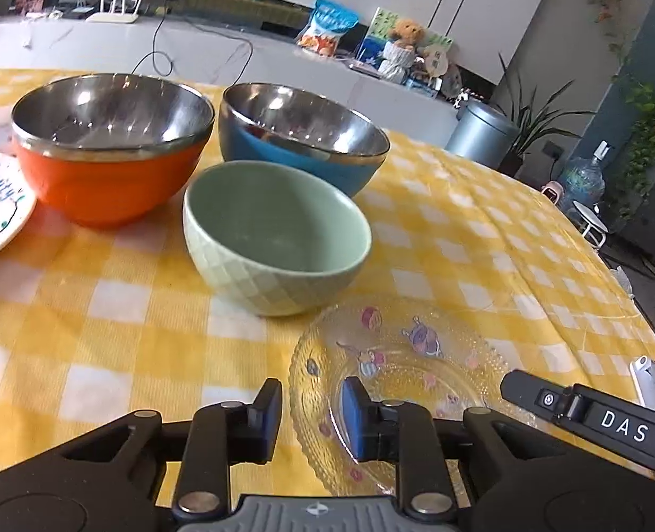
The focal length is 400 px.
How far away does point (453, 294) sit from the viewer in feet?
1.016

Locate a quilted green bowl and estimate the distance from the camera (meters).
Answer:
(277, 238), 0.254 meters

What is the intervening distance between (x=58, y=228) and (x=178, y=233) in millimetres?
83

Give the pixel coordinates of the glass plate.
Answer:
(413, 363)

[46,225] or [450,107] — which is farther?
[450,107]

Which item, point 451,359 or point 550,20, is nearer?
point 451,359

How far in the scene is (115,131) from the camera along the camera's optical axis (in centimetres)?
23.9

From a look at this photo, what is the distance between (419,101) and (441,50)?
12.57 inches

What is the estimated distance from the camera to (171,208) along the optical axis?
0.868ft

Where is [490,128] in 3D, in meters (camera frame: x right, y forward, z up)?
(0.641, 1.407, 0.549)

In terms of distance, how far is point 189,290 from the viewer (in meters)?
0.217

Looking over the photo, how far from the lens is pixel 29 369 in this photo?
0.469ft

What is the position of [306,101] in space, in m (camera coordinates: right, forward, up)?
(-0.017, 0.321, 0.142)

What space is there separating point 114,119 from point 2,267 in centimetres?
12.9

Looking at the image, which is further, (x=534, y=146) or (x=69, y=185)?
(x=534, y=146)

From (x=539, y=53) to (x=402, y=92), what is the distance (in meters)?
0.898

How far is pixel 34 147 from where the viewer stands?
160 millimetres

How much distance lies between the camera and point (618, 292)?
19.46 inches

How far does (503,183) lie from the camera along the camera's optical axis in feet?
2.032
